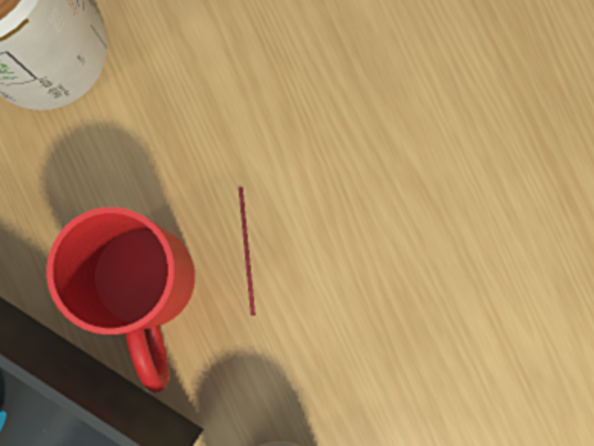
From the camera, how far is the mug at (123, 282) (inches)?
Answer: Somewhere near 19.0 inches.
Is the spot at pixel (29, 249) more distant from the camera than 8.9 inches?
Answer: yes
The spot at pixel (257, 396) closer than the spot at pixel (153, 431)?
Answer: no
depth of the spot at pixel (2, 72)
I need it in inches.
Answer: Around 16.4 inches.
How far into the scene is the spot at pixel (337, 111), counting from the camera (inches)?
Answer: Close to 19.7 inches.
